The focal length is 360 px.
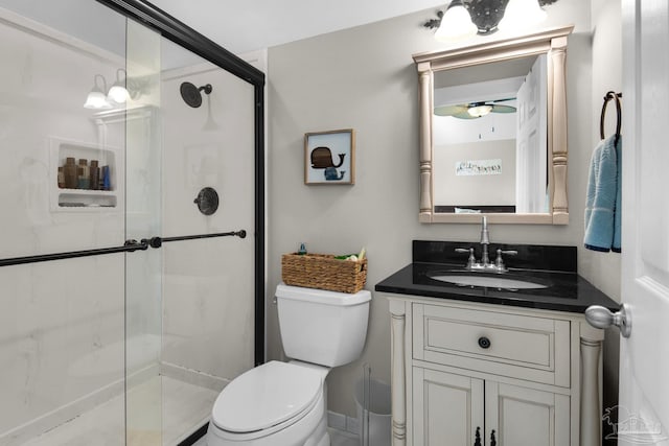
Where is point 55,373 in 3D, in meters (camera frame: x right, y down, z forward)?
(-1.00, 0.54, 1.30)

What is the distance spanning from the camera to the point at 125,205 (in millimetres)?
1353

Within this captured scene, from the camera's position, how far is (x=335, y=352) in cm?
167

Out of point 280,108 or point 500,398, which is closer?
point 500,398

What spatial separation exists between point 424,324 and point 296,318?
705 millimetres

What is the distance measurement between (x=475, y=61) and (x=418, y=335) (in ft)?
4.01

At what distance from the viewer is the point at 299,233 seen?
2041 millimetres

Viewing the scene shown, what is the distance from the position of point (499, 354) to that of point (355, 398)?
931 millimetres

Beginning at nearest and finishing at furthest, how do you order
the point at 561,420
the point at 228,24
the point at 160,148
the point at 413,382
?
the point at 561,420 < the point at 413,382 < the point at 160,148 < the point at 228,24

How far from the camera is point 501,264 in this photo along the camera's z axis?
1547mm

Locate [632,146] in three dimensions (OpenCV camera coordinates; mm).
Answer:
(509, -130, 614)

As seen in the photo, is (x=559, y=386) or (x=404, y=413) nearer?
(x=559, y=386)

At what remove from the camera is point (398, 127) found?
5.82 feet

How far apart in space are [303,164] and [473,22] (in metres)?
1.05

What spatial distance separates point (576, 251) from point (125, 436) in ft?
6.30

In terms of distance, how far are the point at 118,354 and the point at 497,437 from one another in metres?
1.37

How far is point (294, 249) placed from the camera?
2.06 m

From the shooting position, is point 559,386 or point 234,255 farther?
point 234,255

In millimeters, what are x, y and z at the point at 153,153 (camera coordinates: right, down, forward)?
(-730, -282, 1449)

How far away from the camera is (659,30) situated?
49 cm

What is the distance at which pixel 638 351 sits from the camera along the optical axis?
1.90 ft

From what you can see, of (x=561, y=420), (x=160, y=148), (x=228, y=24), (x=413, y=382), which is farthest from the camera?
(x=228, y=24)

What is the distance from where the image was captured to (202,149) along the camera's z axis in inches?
69.0
